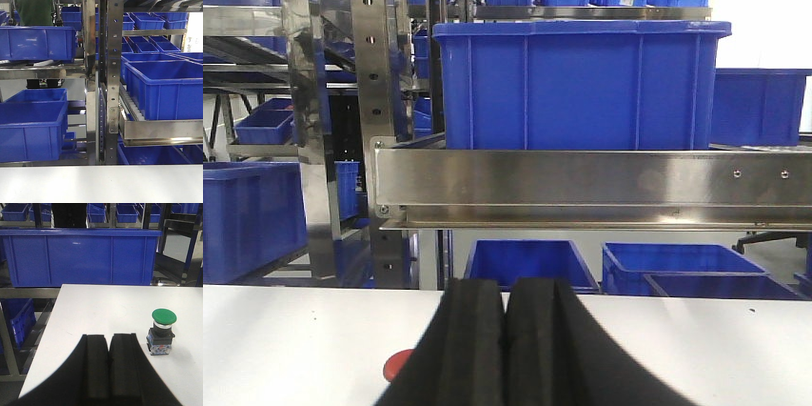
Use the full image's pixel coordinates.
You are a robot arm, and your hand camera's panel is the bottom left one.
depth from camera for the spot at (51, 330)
39.8 cm

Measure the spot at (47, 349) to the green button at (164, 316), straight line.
19.7 cm

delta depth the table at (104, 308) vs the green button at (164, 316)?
14.5 cm

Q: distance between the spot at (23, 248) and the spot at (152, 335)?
45.0 cm

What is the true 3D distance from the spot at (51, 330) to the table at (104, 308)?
12.4 cm

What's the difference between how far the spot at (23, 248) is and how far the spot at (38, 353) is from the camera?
24.5 cm

